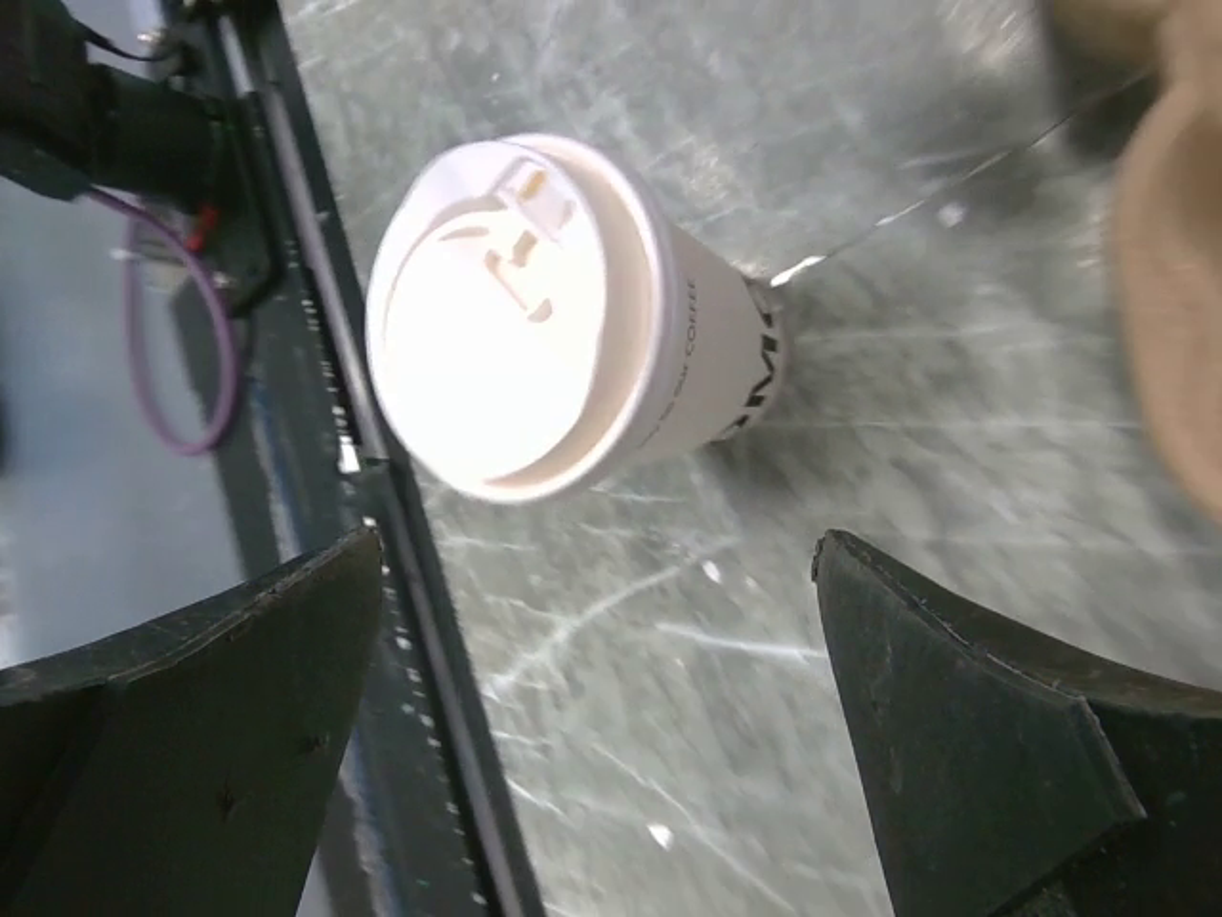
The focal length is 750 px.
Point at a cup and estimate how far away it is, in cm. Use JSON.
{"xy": [562, 342], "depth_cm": 16.1}
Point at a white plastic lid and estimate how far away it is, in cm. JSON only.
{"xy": [489, 272], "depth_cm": 17.5}
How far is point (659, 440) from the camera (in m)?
0.190
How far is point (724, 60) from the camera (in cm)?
27.0
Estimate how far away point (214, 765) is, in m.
0.089
